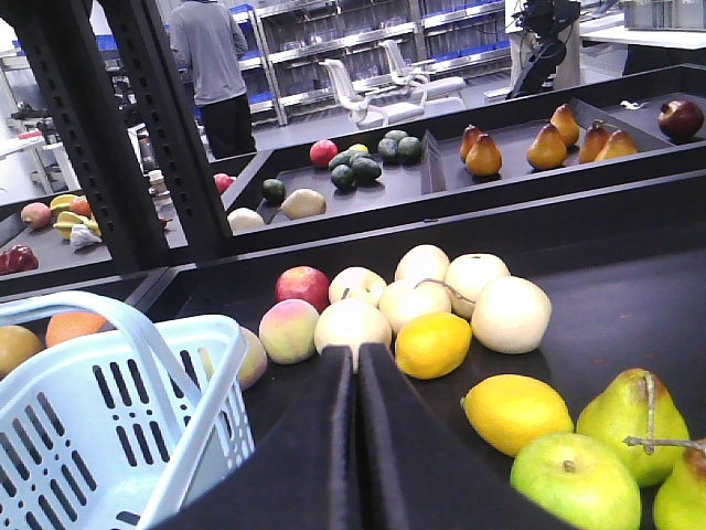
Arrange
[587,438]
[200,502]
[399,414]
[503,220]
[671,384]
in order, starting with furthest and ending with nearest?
[503,220], [671,384], [587,438], [399,414], [200,502]

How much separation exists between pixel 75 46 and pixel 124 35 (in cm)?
10.4

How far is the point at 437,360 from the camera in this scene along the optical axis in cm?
55.4

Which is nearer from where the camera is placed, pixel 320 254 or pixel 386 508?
pixel 386 508

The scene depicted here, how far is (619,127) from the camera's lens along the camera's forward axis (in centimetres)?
113.5

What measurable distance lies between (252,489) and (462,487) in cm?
2.6

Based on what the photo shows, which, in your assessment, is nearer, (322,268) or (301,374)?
(301,374)

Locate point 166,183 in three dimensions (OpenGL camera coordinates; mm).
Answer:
(-278, 99, -832)

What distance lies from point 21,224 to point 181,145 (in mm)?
1128

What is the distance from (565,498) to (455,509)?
0.321 m

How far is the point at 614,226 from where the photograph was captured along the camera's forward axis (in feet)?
2.564

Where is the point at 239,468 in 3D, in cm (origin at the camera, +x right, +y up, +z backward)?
(-1.4, -2.8, -7.1)

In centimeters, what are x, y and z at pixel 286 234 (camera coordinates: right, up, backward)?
(-10.7, 2.5, -92.3)

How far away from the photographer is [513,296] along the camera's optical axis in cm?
56.3

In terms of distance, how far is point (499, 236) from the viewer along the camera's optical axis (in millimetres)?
797

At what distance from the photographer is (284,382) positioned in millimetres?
627

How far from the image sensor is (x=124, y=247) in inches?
34.77

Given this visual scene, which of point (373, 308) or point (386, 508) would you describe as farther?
point (373, 308)

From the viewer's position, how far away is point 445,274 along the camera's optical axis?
2.258 ft

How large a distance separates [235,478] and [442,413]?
484 mm

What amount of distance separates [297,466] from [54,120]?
88.0cm

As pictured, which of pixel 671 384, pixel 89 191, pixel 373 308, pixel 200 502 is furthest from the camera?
pixel 89 191

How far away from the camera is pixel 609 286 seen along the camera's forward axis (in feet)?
2.189
